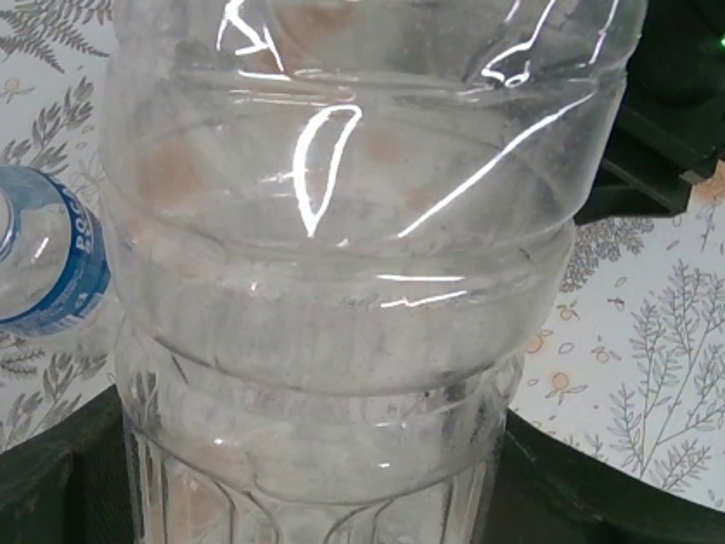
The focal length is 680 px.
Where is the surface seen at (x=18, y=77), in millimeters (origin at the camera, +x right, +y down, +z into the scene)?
(-201, -114, 381)

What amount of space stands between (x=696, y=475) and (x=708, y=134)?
175 mm

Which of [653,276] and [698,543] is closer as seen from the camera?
[698,543]

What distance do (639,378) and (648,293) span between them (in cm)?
4.6

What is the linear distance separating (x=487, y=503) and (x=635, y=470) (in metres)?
0.274

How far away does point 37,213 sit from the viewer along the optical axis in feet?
0.767

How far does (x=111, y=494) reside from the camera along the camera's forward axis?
4.25 inches

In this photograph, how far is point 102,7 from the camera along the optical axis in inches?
15.60

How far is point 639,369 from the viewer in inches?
14.43

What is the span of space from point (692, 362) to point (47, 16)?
412mm

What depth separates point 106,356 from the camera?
1.129 ft

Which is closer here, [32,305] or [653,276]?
[32,305]

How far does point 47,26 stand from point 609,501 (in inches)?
16.32

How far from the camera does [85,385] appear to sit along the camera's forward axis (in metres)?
0.340

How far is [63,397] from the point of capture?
0.337 metres

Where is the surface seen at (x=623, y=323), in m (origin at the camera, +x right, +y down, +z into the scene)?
(0.137, 0.028, 0.372)

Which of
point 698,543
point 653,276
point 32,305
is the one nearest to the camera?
point 698,543

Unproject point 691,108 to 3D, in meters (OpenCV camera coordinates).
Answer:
(0.128, -0.064, 0.281)

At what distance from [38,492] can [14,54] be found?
1.242 ft

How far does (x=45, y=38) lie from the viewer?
0.388 metres

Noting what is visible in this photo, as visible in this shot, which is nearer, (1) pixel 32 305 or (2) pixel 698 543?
(2) pixel 698 543

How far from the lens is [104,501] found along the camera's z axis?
4.09 inches

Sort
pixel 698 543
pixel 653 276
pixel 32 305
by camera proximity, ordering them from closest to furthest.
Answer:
pixel 698 543 → pixel 32 305 → pixel 653 276
